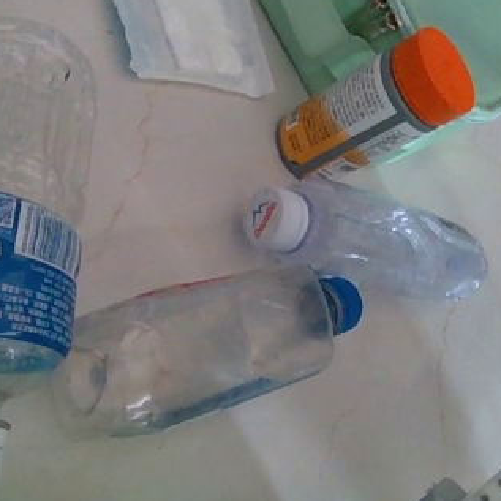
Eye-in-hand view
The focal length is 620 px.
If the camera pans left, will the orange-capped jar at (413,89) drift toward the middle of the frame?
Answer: No.
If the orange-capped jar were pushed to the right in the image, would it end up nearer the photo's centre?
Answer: No.
